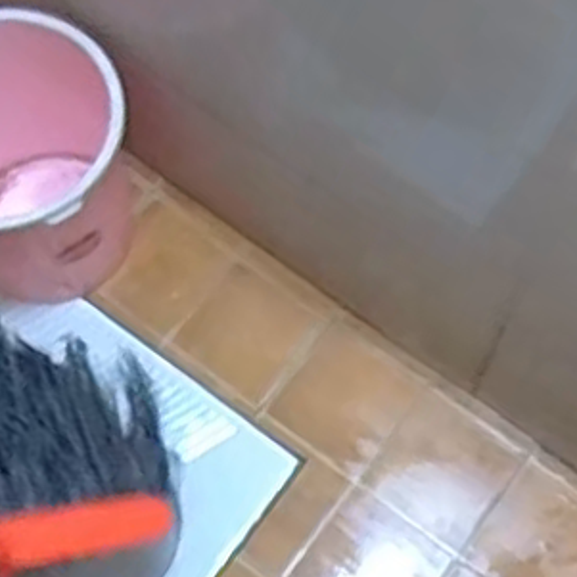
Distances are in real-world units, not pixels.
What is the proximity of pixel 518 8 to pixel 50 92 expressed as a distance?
80.9 cm

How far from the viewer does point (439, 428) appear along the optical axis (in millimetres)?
1393

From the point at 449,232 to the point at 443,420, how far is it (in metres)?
0.404

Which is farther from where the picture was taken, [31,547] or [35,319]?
[35,319]

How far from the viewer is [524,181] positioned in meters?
0.913

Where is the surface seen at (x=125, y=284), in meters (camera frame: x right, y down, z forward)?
(-0.203, -0.005, 1.436)

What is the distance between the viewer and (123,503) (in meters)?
1.105

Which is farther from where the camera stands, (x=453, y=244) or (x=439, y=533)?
(x=439, y=533)

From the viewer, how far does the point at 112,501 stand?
1.111 meters

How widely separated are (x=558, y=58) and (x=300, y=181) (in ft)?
1.475

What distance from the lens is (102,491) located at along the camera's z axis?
1.150 metres

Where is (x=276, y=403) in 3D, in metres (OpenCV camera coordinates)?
(-0.013, 0.141, 1.395)

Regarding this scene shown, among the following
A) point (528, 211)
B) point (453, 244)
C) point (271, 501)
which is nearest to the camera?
point (528, 211)

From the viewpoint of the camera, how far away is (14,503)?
1154 millimetres

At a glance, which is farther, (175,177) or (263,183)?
(175,177)

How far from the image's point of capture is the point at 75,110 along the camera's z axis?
4.710 feet

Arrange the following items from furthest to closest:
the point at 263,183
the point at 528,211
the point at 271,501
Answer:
the point at 271,501 > the point at 263,183 > the point at 528,211

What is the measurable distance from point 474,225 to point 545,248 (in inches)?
2.94

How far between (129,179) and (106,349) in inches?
9.90

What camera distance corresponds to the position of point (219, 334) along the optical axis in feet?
4.664

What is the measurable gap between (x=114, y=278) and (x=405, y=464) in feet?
1.413

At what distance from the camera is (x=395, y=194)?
1.067m

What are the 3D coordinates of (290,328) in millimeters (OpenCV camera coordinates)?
(3, 50, 1426)
